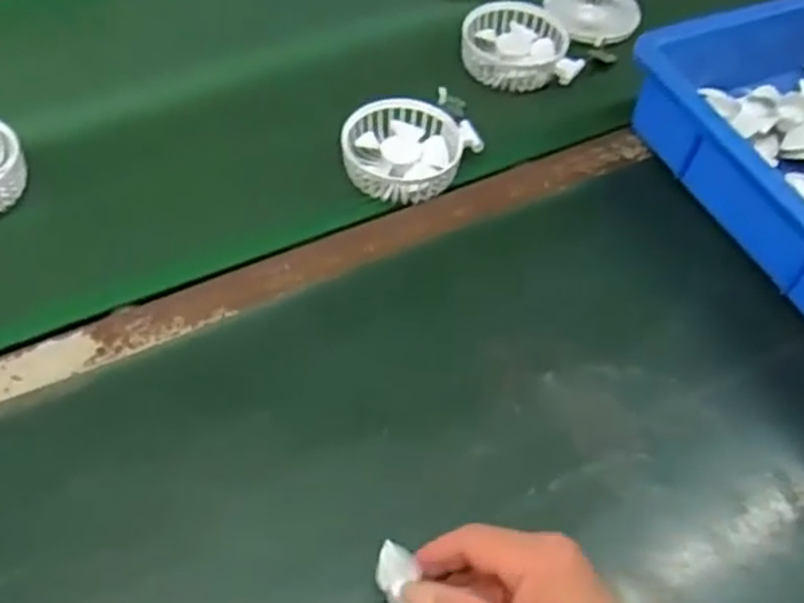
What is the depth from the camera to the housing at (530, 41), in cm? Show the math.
Edge pixels: (462, 60), (584, 61)
Actual span across the view: about 10.7 cm
Apparent span = sqrt((584 - 462)^2 + (61 - 60)^2) = 122 px
Focal length: about 760 px
Depth = focal length * actual span / apparent span = 760 * 10.7 / 122 = 66.7 cm
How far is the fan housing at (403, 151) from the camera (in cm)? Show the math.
Edge pixels: (340, 146), (484, 146)
Actual span across the view: about 11.1 cm
Apparent span = 484 - 340 = 144 px
Depth = focal length * actual span / apparent span = 760 * 11.1 / 144 = 58.6 cm
